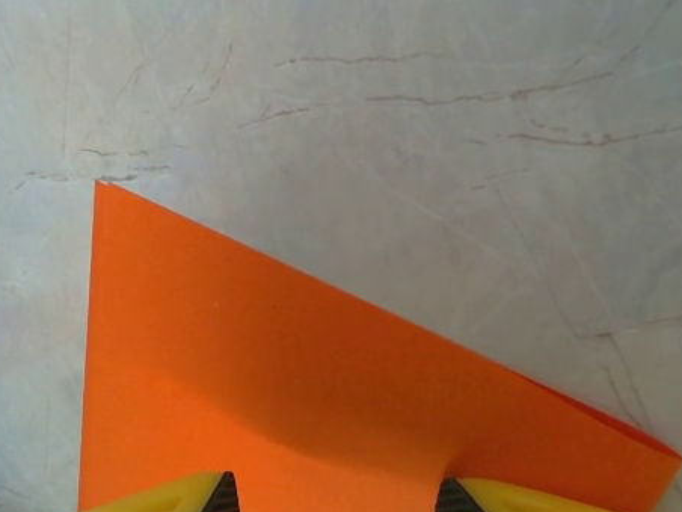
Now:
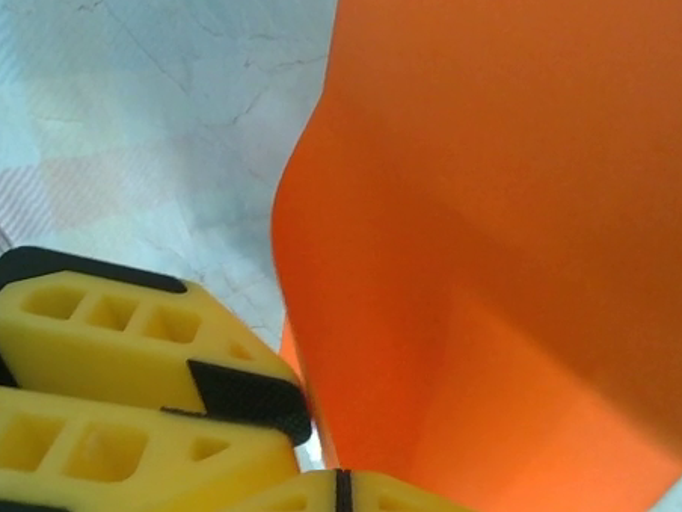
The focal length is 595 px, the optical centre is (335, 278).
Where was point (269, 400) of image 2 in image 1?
moved
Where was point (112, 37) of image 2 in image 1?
out of view
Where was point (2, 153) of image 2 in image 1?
out of view
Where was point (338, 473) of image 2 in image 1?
on the gripper
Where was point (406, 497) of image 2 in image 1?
on the gripper
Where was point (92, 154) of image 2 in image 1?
out of view
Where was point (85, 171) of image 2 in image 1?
out of view
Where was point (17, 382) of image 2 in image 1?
out of view
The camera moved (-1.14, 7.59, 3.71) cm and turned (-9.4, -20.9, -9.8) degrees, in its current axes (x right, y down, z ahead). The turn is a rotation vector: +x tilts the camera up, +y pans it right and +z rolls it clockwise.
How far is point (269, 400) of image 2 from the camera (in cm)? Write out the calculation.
Same point in image 1: it moved, so can't triangulate
Depth by eye ≈ 11.3 cm
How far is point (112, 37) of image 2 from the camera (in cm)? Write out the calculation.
Same point in image 1: out of view, so can't triangulate
Depth by eye ≈ 21.1 cm
